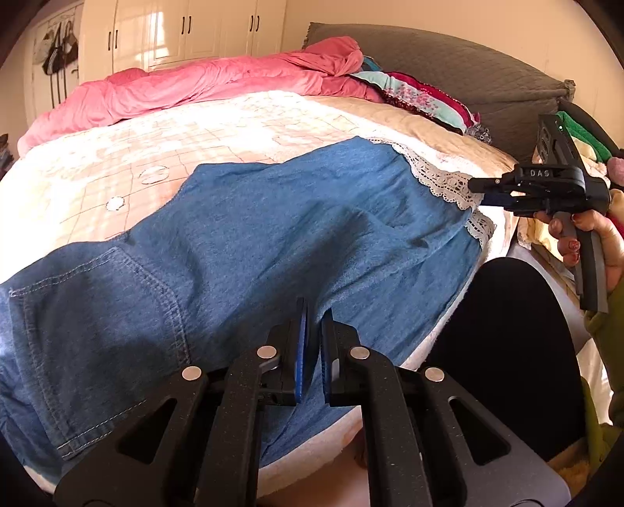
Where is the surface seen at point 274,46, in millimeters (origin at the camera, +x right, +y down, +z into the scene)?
(-455, -2457, 2136)

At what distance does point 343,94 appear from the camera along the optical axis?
95.5cm

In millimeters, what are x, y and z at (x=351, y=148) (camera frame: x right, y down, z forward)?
(46, -117, 261)

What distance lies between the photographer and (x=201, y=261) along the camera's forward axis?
0.469 ft

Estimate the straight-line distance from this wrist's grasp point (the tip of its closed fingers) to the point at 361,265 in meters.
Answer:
0.048

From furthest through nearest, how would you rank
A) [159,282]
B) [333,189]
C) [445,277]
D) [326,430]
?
[333,189] > [445,277] > [159,282] > [326,430]

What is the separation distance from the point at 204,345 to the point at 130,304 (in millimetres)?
56

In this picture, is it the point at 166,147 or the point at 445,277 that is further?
the point at 166,147

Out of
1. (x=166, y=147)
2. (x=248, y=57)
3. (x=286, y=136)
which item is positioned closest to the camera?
(x=166, y=147)

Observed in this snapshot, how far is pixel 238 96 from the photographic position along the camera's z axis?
2.149ft

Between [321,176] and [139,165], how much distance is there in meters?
0.268

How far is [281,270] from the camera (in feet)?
0.510

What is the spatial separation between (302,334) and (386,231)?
0.128m

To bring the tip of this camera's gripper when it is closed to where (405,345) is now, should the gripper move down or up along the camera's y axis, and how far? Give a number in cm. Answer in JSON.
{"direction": "down", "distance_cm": 3.1}

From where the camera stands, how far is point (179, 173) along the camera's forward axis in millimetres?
259

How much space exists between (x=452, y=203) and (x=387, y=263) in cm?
14.7

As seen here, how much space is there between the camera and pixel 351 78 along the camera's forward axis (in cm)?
96.8

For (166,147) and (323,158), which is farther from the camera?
(166,147)

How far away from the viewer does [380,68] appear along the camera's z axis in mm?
1240

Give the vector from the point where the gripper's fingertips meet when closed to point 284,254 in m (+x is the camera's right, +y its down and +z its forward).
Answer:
(-0.018, -0.031, 0.034)

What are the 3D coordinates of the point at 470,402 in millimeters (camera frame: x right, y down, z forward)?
(45, 43, 46)

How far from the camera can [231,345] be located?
0.118 metres

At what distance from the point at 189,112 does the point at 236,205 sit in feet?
1.753

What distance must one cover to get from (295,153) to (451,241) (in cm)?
23.8

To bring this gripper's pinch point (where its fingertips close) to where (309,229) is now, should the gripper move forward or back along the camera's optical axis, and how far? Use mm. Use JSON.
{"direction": "forward", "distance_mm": 48}

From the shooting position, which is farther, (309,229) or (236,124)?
(236,124)

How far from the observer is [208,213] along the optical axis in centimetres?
17.3
